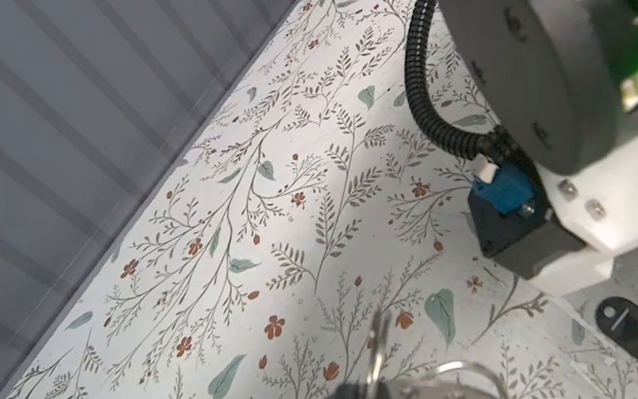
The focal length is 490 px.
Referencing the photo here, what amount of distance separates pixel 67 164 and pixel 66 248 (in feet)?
0.267

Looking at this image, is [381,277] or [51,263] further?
[51,263]

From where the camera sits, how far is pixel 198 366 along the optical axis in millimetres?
392

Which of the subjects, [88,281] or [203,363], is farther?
[88,281]

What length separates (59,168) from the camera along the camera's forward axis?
524 mm

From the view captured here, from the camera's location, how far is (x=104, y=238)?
571mm

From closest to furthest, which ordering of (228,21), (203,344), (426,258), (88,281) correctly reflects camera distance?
(426,258) < (203,344) < (88,281) < (228,21)

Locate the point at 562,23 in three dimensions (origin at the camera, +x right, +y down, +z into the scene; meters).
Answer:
(0.039, -0.026, 0.073)

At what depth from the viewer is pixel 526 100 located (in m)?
0.098

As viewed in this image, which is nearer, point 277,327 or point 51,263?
point 277,327

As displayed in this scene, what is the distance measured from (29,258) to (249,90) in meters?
0.271

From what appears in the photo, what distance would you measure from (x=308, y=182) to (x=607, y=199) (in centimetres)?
31.1

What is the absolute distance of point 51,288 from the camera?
54.2 cm

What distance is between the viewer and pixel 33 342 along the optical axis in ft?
1.762

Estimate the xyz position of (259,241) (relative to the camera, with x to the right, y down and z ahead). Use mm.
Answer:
(-48, 29, 435)

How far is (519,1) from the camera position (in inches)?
2.99

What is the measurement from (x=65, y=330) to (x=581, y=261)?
0.466m

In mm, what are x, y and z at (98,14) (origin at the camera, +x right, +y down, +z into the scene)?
(-229, -184, 518)

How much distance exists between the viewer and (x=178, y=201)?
527 millimetres

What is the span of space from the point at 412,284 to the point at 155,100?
1.270 ft

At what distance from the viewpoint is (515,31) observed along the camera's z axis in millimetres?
85

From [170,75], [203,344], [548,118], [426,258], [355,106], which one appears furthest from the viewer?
[170,75]

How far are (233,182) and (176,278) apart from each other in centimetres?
9.7
